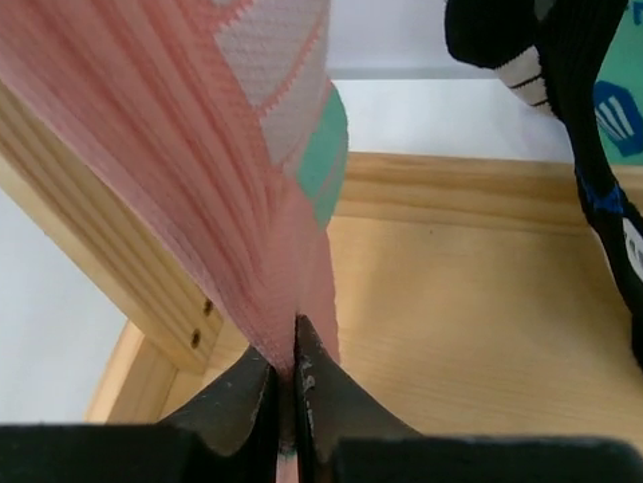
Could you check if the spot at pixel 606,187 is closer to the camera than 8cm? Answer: nope
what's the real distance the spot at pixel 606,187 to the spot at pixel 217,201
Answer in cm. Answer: 17.5cm
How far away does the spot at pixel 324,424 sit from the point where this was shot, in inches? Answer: 3.0in
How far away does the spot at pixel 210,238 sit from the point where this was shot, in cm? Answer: 9.1cm
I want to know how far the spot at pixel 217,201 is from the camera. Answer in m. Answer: 0.091m
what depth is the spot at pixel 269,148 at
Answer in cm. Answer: 9.9cm
